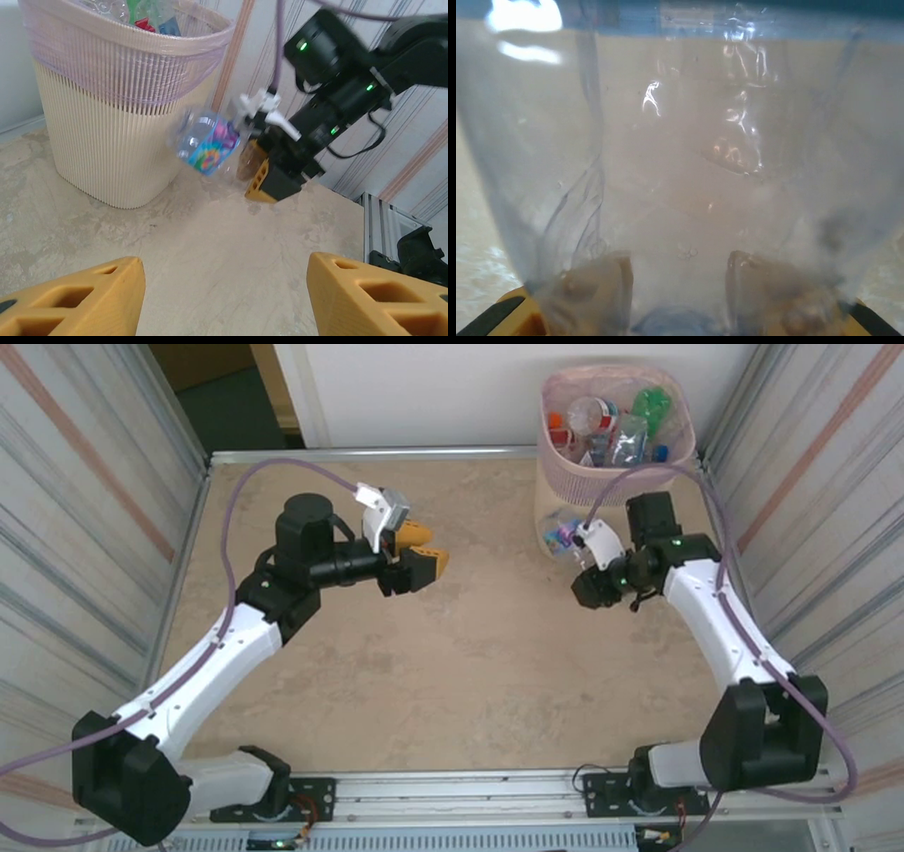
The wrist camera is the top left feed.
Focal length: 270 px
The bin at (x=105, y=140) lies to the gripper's left.
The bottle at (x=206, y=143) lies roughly 200 millimeters from the fingertips.
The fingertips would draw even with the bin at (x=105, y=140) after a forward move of 279 millimeters.
